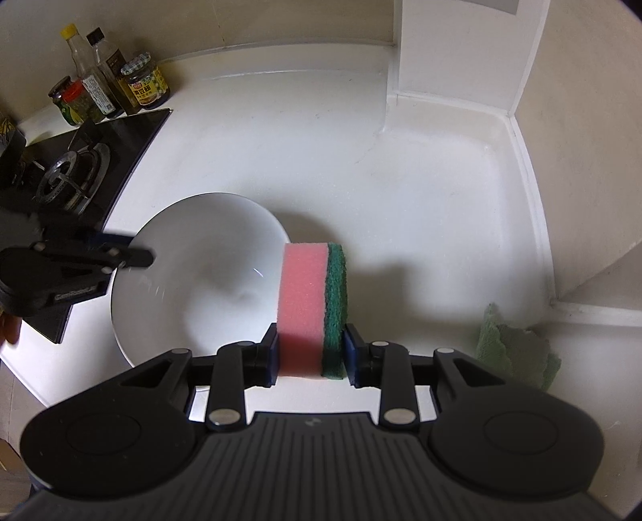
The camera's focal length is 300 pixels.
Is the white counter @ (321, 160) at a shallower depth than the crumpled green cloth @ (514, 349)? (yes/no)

No.

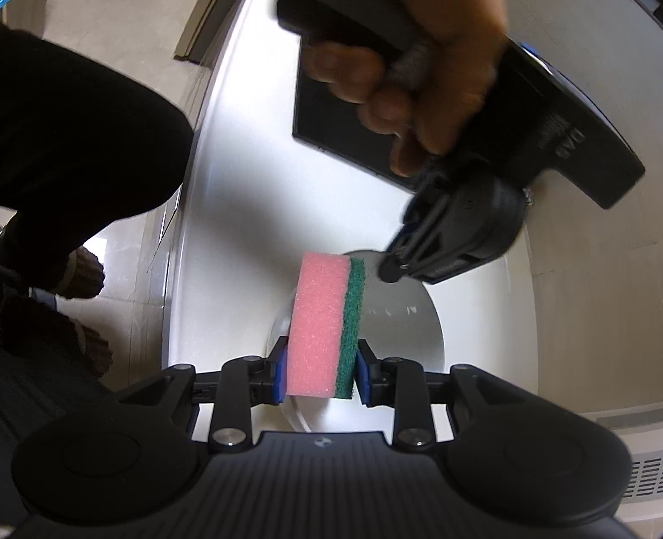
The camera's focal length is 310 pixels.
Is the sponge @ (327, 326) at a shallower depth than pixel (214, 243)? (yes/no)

Yes.

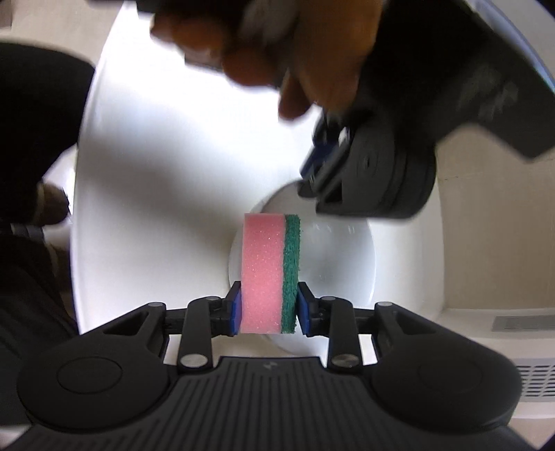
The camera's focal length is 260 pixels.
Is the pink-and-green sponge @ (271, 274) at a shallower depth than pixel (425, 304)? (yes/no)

Yes.

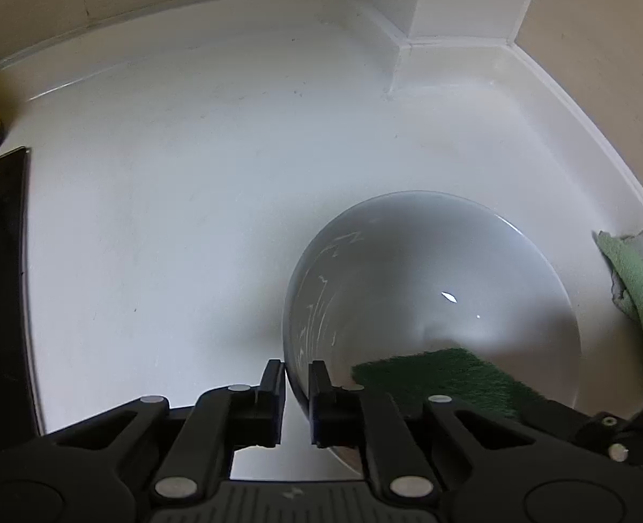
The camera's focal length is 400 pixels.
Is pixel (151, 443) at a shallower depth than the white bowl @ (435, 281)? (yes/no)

Yes.

